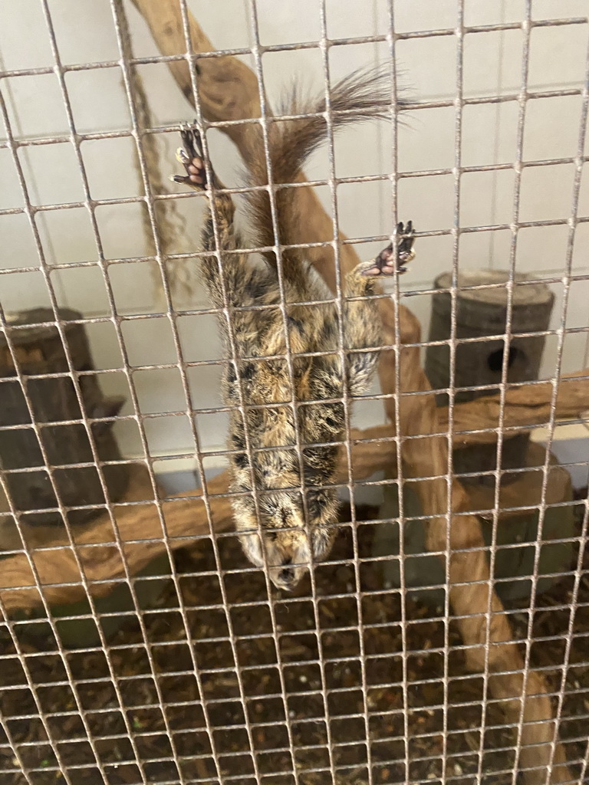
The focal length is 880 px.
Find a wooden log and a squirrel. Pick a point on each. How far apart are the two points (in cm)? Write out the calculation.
Wooden log: at (414, 412), depth ≈ 54.5 cm
Squirrel: at (308, 330), depth ≈ 53.9 cm
Offset in the image plane ≈ 8.3 cm
Depth offset = 54.5 - 53.9 = 0.6 cm
Total distance = √(offset in the image plane² + depth offset²) = √(8.3² + 0.6²) = 8.3 cm
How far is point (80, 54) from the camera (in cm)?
60.9
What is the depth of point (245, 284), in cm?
54.2
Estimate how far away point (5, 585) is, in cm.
53.1
